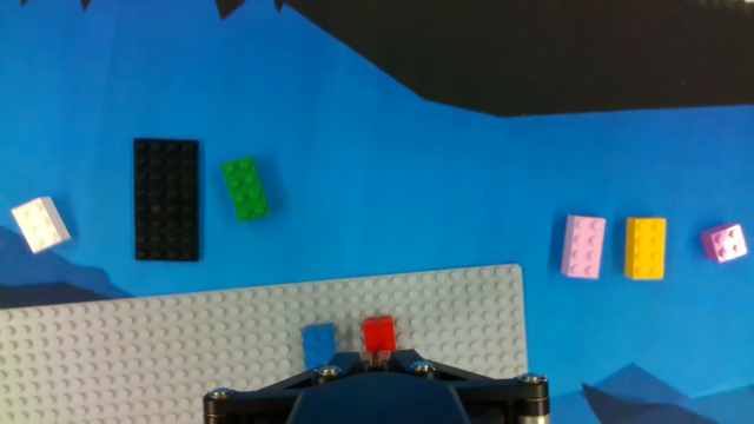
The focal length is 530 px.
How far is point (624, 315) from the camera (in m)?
0.29
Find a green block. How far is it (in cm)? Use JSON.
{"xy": [239, 170], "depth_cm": 27.4}
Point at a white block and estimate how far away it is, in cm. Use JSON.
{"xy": [38, 217], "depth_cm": 27.4}
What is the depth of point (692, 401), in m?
0.30
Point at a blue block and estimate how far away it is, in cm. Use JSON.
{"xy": [318, 333], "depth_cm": 28.1}
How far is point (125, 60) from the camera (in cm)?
27.4
